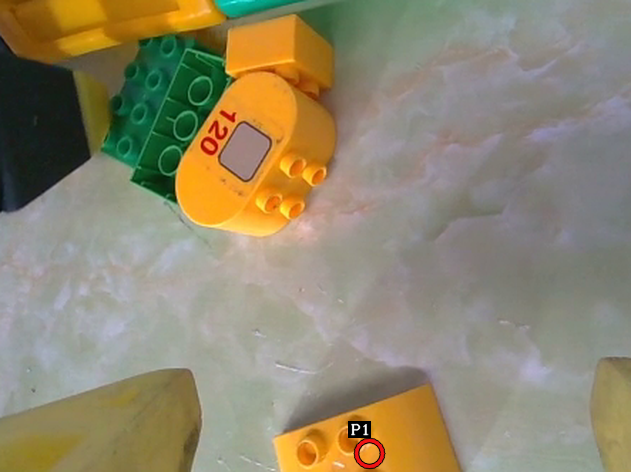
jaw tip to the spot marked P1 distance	0.10 m.
